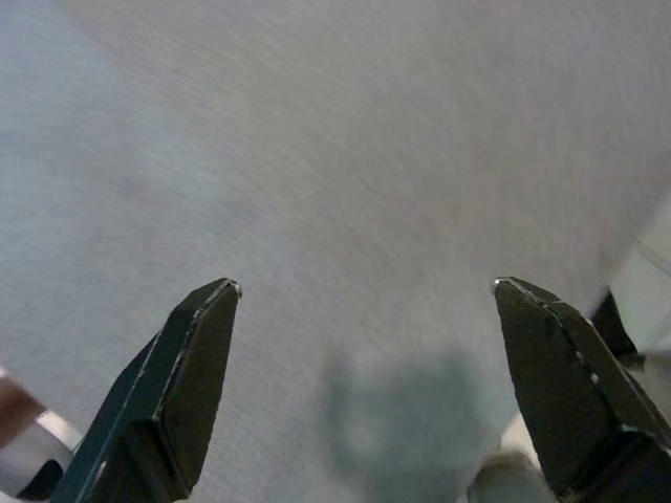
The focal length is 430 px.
How far does the camera sit from the surface at (302, 345) in centimetres? Leave out the unit. 22.1
Can you tell how far the surface at (496, 226) is from the camera in centimetres? Leave out the unit. 22.3
How much distance separates the camera from the surface at (130, 263) in centimetres? Leave out the unit. 23.7
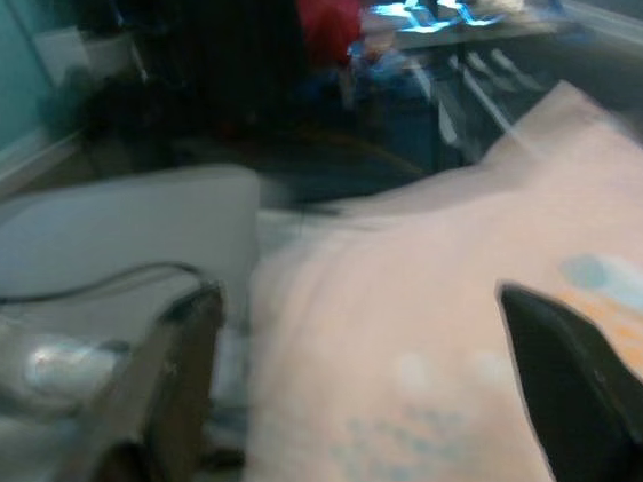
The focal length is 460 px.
How far does the camera sit from the surface at (203, 344) in centimetres? Leave out the unit. 9.2
Can you tell how far the surface at (126, 386) is from the camera in centimetres? Leave out the unit. 7.5
How much distance separates the camera from the surface at (536, 378) in centimetres? Leave out the unit. 9.5
